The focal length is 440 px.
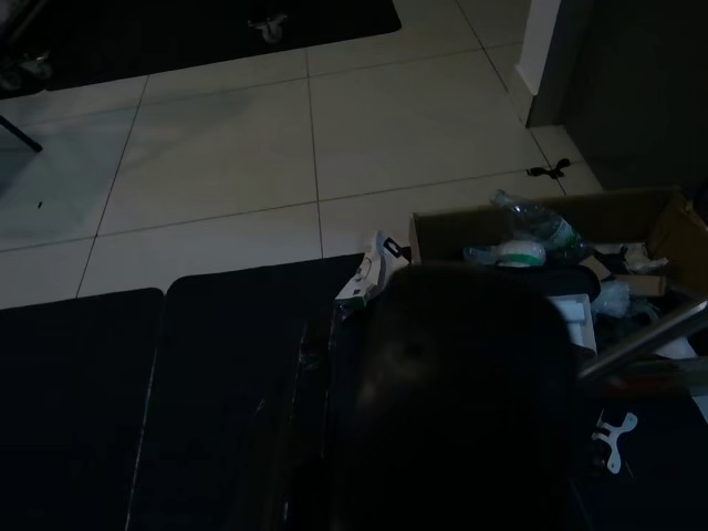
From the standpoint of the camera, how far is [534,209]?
2.068 ft

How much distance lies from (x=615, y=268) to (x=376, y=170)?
50.9 centimetres

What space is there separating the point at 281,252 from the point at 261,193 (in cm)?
18.0

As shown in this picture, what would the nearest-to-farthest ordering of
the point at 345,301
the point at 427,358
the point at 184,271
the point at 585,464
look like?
the point at 427,358 → the point at 585,464 → the point at 345,301 → the point at 184,271

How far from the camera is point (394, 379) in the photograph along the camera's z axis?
0.071m

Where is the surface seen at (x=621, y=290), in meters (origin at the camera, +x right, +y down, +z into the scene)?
(0.365, 0.029, 0.605)

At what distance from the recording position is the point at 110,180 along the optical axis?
1.055 meters

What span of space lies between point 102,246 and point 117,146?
0.344 meters

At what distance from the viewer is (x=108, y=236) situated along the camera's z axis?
0.947 meters

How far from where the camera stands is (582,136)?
894mm

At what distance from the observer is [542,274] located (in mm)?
595

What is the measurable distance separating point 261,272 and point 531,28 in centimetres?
75.5

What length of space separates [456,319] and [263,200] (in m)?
0.916

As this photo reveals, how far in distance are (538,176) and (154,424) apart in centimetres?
84.1

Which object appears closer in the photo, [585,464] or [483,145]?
[585,464]

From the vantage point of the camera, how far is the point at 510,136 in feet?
3.216

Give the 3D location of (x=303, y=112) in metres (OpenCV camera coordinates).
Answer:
(-0.136, -0.399, 1.116)

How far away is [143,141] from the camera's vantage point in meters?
1.130

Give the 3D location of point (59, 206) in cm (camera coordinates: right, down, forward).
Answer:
(-70.4, -14.9, 102.5)

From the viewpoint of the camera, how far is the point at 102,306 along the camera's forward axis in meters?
0.825

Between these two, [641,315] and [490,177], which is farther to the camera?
[490,177]

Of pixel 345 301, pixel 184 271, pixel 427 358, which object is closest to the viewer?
pixel 427 358

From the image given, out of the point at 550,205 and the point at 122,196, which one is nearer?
the point at 550,205
